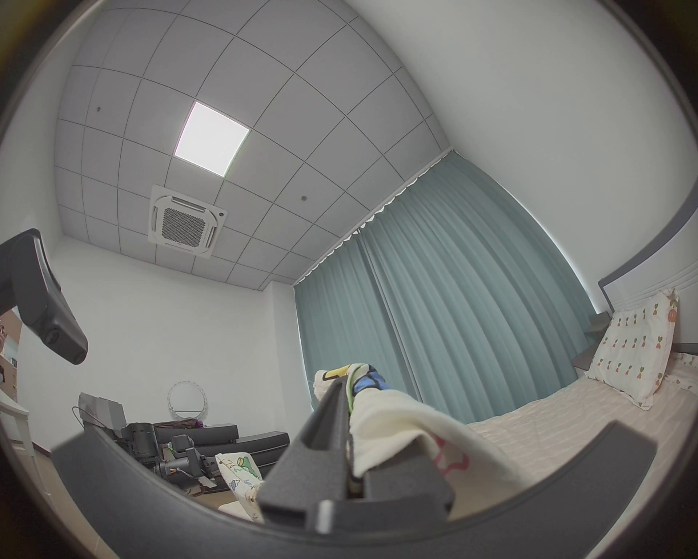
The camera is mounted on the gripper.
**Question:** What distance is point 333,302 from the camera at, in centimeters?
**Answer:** About 264.3 centimeters from the camera.

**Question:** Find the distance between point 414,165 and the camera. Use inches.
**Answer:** I'd say 78.9 inches.

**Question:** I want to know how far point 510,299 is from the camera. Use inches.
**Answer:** Roughly 49.1 inches.

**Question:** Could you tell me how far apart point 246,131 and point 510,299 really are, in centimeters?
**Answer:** roughly 268.1 centimeters

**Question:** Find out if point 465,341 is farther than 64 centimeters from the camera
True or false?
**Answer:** true

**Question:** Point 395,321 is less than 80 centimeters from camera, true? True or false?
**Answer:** false

